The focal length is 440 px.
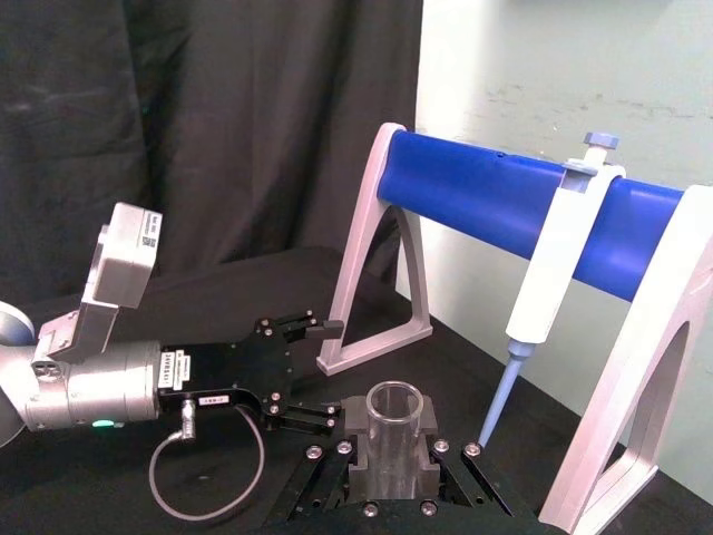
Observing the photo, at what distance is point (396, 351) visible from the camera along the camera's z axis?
563 millimetres

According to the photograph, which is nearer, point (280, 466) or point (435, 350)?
point (280, 466)

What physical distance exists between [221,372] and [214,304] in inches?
13.63

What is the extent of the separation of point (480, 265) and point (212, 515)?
2.424ft

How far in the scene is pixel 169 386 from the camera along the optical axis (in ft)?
1.024

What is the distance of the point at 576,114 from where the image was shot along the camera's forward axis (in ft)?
2.257

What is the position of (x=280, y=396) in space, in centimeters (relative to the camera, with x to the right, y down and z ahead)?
(-5.6, 9.5, 32.5)

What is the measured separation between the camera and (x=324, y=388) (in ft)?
1.622

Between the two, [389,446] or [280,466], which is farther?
[280,466]

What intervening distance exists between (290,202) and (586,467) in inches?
25.02

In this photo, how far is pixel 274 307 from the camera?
2.151 feet

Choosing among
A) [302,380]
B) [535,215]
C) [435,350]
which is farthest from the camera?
[435,350]

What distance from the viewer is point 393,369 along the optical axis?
529 mm

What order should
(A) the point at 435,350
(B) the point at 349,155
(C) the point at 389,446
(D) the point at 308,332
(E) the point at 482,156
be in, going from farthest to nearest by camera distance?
(B) the point at 349,155, (A) the point at 435,350, (D) the point at 308,332, (E) the point at 482,156, (C) the point at 389,446

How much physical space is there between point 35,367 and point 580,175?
348mm

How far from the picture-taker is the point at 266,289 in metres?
0.703

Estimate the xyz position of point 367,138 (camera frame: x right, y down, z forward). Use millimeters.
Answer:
(21, -243, 824)

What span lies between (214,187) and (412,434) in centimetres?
69.2

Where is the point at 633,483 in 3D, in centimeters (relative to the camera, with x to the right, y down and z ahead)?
(23.9, 18.5, 37.5)

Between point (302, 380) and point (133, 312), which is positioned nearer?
point (302, 380)

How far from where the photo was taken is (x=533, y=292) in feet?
0.933

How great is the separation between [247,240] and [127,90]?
11.60 inches

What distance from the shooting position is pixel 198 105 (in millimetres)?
695
